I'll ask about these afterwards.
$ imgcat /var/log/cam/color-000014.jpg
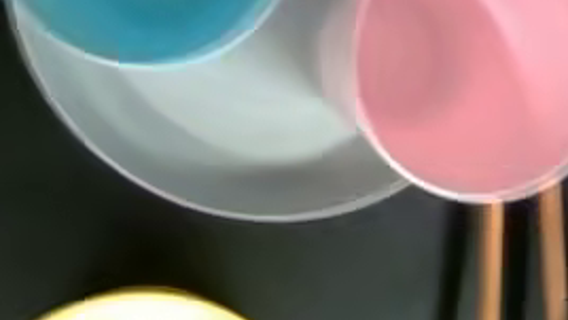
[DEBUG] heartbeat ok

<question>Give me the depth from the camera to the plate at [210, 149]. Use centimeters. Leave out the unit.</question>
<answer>25.5</answer>
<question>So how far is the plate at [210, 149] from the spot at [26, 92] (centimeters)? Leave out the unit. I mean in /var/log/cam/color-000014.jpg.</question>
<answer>7.1</answer>
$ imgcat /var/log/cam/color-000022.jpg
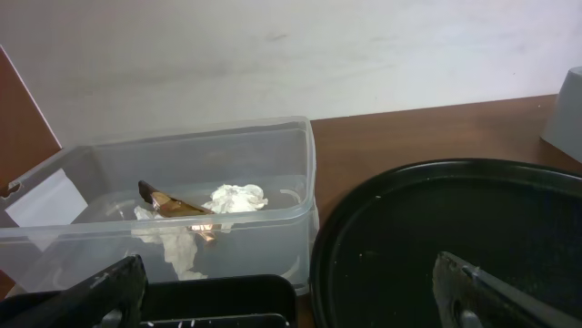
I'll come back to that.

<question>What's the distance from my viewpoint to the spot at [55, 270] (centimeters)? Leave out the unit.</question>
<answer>27.0</answer>
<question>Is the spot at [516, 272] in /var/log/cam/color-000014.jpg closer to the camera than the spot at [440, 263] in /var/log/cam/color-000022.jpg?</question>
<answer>No</answer>
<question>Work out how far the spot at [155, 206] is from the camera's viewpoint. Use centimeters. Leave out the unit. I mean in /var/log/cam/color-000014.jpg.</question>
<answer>25.9</answer>
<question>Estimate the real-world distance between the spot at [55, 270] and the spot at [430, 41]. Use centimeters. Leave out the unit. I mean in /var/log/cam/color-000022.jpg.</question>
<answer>63.9</answer>
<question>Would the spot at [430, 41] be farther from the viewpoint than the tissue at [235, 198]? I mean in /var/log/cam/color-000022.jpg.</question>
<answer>Yes</answer>
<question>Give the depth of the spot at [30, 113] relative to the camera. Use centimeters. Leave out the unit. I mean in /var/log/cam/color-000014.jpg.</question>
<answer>24.8</answer>
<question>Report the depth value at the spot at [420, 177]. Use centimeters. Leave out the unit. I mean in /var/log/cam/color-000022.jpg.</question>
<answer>39.5</answer>
